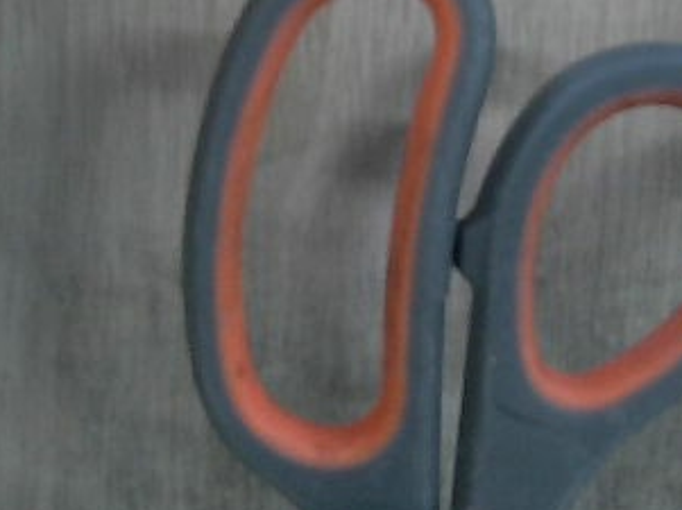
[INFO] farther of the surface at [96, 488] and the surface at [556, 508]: the surface at [96, 488]
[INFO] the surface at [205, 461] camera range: 0.18 m
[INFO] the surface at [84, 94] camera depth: 0.17 m
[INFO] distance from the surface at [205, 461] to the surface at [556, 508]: 0.07 m
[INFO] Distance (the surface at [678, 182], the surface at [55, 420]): 0.11 m
